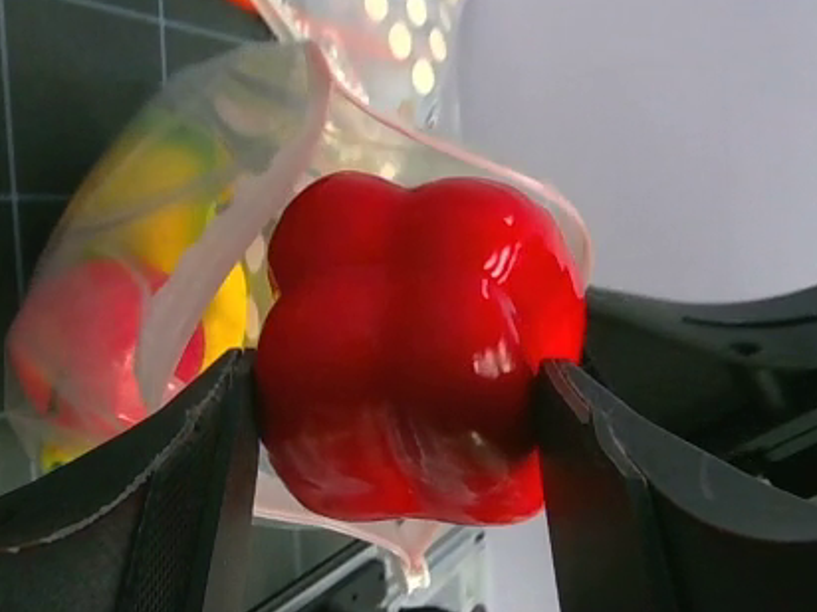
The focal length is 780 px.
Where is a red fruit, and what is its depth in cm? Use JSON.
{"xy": [419, 315], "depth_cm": 12.9}
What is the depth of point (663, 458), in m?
0.091
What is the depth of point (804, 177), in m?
0.662
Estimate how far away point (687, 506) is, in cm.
7.5
